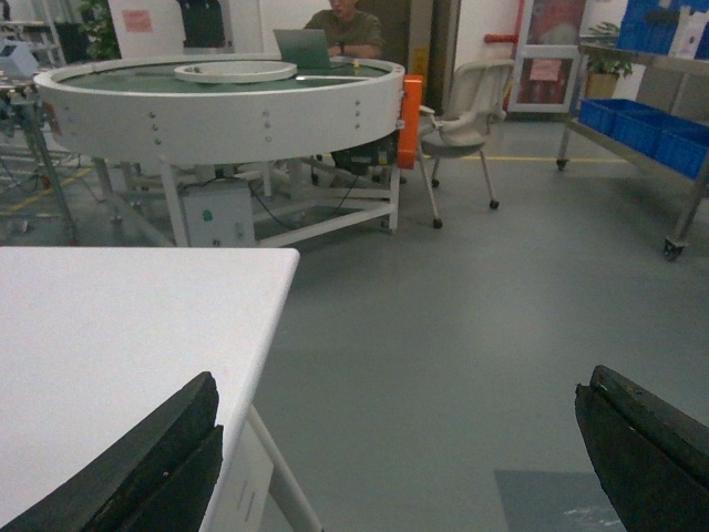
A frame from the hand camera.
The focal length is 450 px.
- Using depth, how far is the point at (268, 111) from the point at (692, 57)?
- 2.29 metres
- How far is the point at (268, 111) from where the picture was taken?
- It's roughly 1.56 metres from the lens.
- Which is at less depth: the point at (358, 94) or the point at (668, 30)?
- The point at (358, 94) is closer.
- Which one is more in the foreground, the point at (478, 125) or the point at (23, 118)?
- The point at (23, 118) is closest.
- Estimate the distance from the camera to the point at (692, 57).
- Roughly 2.36 metres.
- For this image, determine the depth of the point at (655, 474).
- About 0.08 metres from the camera.
